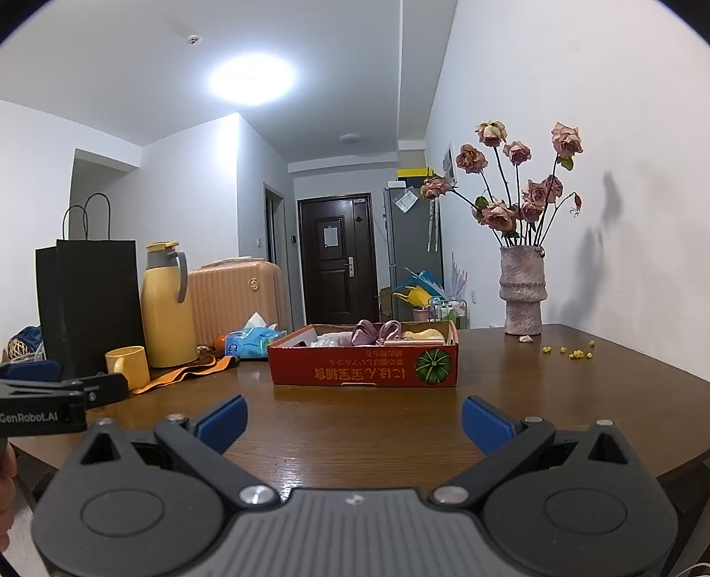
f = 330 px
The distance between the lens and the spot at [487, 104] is 1.31 m.
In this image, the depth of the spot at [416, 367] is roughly 0.52 m.
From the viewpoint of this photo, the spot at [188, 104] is 2.39 m away.
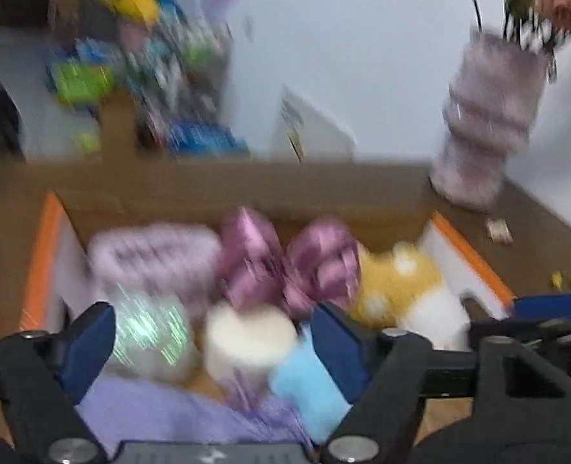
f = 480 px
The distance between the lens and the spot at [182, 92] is 2.01 m.
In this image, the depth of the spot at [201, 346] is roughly 0.31 m.
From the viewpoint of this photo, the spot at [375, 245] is 0.43 m away.
